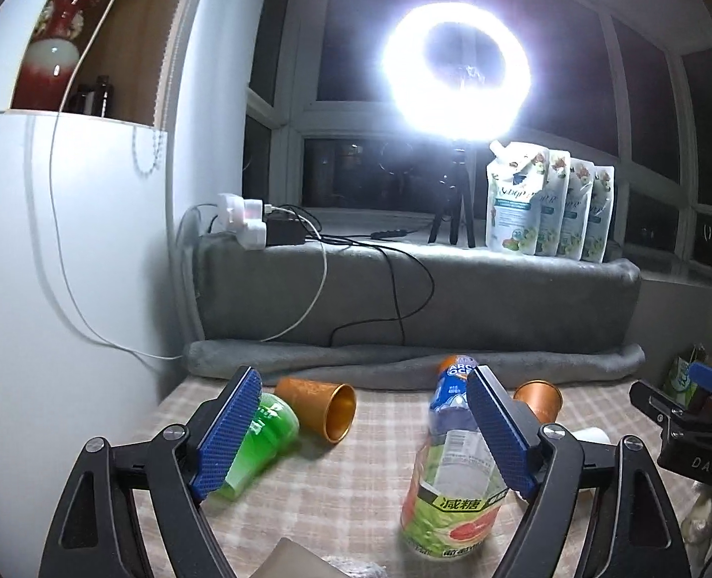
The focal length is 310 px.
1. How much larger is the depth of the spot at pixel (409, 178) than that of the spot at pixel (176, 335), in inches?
approximately 27.2 in
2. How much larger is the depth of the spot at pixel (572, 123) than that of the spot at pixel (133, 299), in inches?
approximately 25.1 in
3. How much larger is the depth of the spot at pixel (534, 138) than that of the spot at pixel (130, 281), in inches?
approximately 26.8 in
